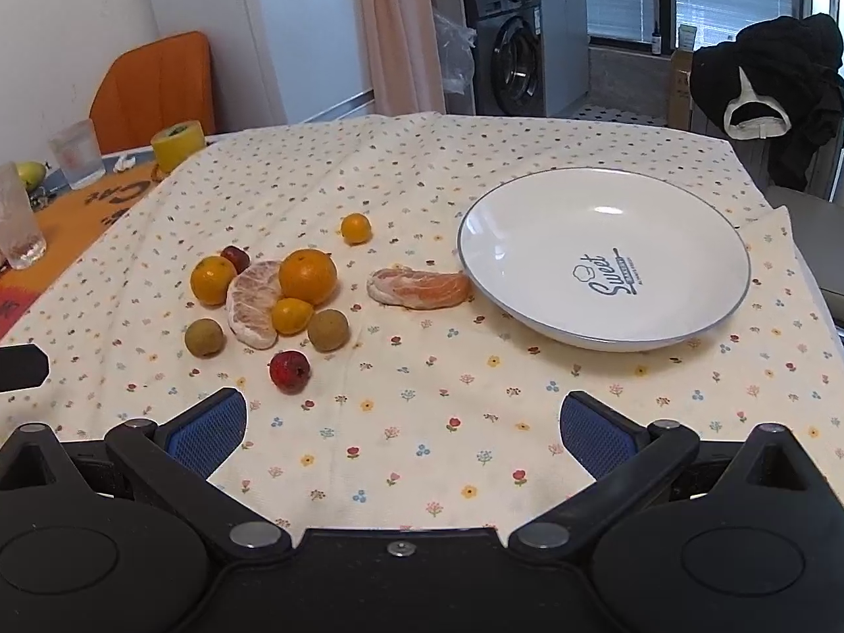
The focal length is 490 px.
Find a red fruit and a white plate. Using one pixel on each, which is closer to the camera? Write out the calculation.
Red fruit: pixel (289, 368), depth ~ 28.4 cm
White plate: pixel (600, 258), depth ~ 34.7 cm
Compare the depths: 28.4 < 34.7
Closer: red fruit
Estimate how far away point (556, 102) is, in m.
2.32
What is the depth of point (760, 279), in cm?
30.2
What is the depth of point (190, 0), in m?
1.07
